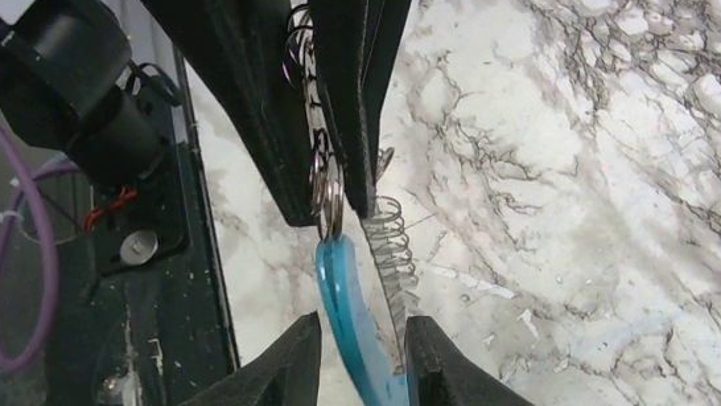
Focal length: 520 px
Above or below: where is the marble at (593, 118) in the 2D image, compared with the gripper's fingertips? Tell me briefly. In the 2D image, the marble at (593, 118) is above the gripper's fingertips.
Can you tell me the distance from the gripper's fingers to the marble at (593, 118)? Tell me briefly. Looks like 11.5 in.
